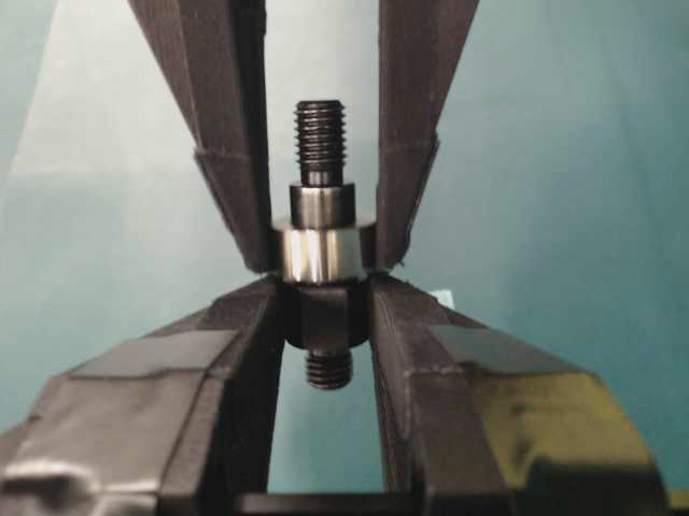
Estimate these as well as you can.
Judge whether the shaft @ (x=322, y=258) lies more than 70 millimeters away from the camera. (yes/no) yes
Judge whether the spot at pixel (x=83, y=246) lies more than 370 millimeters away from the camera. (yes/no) no
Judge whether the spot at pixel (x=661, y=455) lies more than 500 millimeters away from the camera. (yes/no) no
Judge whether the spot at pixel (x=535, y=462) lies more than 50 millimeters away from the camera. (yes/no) yes
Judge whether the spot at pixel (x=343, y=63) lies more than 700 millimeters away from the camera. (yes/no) no
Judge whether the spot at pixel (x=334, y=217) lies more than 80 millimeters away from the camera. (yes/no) yes
